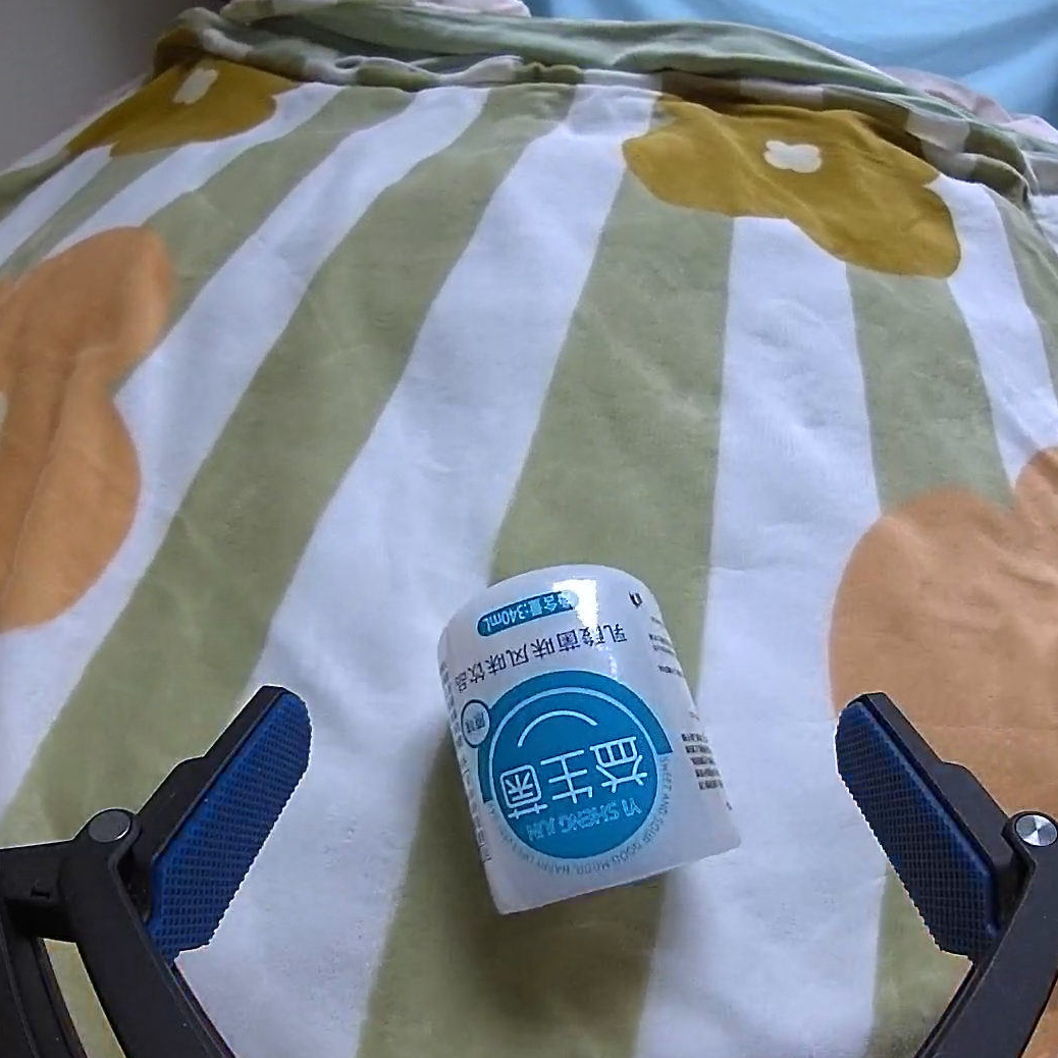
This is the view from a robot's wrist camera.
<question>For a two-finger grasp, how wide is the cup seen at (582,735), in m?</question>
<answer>roughly 0.055 m</answer>
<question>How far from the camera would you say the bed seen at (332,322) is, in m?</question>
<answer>roughly 0.280 m</answer>
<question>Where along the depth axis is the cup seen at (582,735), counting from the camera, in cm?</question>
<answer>roughly 12.5 cm</answer>
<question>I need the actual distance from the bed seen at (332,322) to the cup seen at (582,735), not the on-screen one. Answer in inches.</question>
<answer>roughly 9.5 in</answer>
